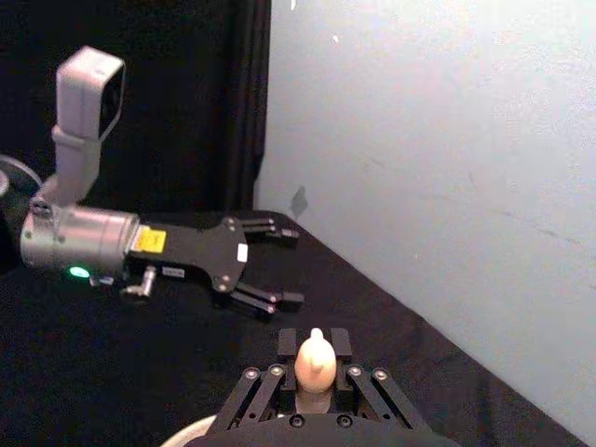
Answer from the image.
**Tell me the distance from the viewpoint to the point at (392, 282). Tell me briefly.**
It's 57 centimetres away.

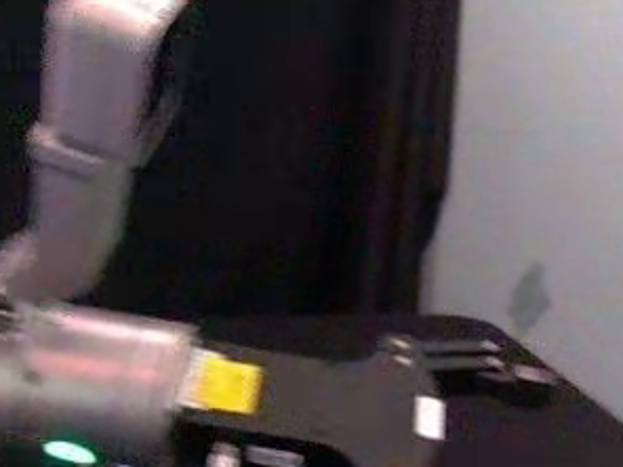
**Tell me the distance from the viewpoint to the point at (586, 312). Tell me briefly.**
It's 68 centimetres away.

